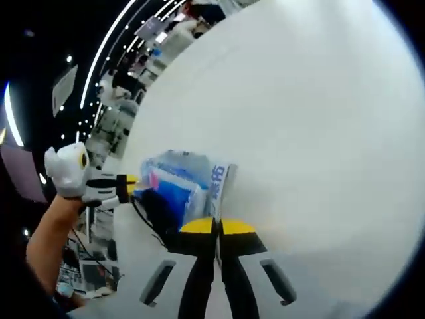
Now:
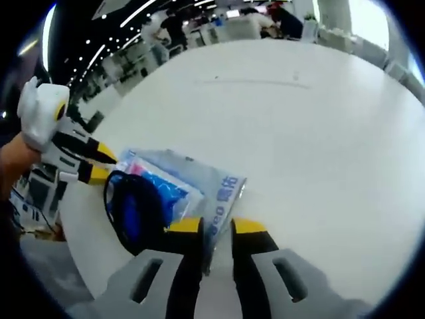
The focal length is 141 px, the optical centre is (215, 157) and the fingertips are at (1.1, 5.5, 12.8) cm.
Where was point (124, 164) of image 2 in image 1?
[145, 177]
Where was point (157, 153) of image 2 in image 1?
[164, 155]
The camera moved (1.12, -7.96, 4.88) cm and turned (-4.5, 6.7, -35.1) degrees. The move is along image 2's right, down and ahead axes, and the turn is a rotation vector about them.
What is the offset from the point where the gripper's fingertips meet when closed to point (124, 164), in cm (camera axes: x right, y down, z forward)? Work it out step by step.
Same point in image 1: (145, 177)
Lens distortion: significant, but it mostly cancels in the depth
Corrected for the turn = (145, 177) rotated by (4.5, -6.7, 35.1) degrees = (128, 115)
Parallax in y = 115 - 164 = -49 px
Pixels from centre = 115 - 157 = -42 px
Depth = (focal length × move down - pixels from centre × move ahead) / parallax = (141 × (-7.96) - (-42) × 4.88) / (-49) = (-1122.36 - (-204.96)) / (-49) = -917.4 / (-49) = 18.7 cm
Right of the camera ≈ -14.1 cm
Down from the camera ≈ 1.2 cm
From the fingertips = (right, down, depth) - fingertips = (-14.1, 1.2, 18.7) - (1.1, 5.5, 12.8) = (-15.2, -4.3, 5.9) cm
If I closed now, would that point be between the fingertips? no
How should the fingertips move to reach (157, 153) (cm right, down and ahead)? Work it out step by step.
Same point in image 1: (164, 155)
Lens distortion: small
Corrected for the turn = (164, 155) rotated by (4.5, -6.7, 35.1) degrees = (159, 108)
Parallax in y = 108 - 153 = -45 px
Pixels from centre = 108 - 157 = -49 px
Depth = (focal length × move down - pixels from centre × move ahead) / parallax = (141 × (-7.96) - (-49) × 4.88) / (-45) = (-1122.36 - (-239.12)) / (-45) = -883.24 / (-45) = 19.6 cm
Right of the camera ≈ -8.6 cm
Down from the camera ≈ -0.6 cm
From the fingertips = (right, down, depth) - fingertips = (-8.6, -0.6, 19.6) - (1.1, 5.5, 12.8) = (-9.7, -6.1, 6.8) cm
If I closed now, would that point be between the fingertips? no
